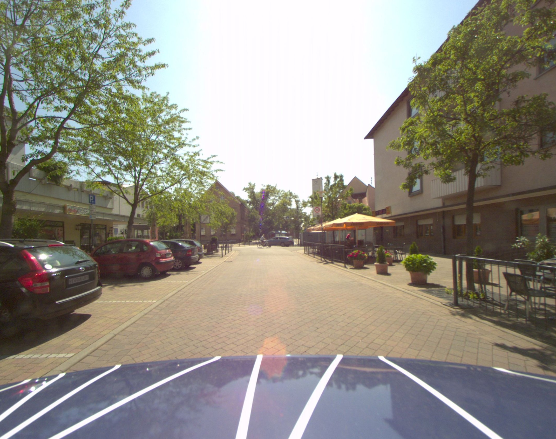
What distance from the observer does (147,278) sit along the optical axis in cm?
806

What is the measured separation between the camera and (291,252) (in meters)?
22.0

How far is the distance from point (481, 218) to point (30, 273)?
16854 mm

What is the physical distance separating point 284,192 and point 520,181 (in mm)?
52228

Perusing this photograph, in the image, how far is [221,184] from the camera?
57718 mm

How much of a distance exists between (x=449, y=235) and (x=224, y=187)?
49.6m

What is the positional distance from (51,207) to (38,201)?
2715 millimetres

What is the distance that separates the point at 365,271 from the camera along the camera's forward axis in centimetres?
1021

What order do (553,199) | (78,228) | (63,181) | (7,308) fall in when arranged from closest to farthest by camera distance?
1. (7,308)
2. (553,199)
3. (63,181)
4. (78,228)

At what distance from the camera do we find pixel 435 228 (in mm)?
16142

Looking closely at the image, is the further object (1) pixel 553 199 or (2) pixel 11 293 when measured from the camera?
(1) pixel 553 199

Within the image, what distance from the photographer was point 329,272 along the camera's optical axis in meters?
10.1

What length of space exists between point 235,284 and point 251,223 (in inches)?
1717

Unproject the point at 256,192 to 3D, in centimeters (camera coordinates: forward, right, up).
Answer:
(5884, -569, 674)

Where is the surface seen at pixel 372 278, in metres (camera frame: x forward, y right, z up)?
(8.42, 3.27, -2.08)

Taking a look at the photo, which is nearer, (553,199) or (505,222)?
(553,199)

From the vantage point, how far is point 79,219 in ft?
47.8

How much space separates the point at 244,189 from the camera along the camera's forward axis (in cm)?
5869

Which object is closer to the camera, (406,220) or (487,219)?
(487,219)

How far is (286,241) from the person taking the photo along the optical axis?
32833mm

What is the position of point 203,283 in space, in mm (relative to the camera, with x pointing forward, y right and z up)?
(8402, -2782, -2361)

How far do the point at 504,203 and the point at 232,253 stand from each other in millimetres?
18160

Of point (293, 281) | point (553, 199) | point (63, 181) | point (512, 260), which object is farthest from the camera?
point (63, 181)
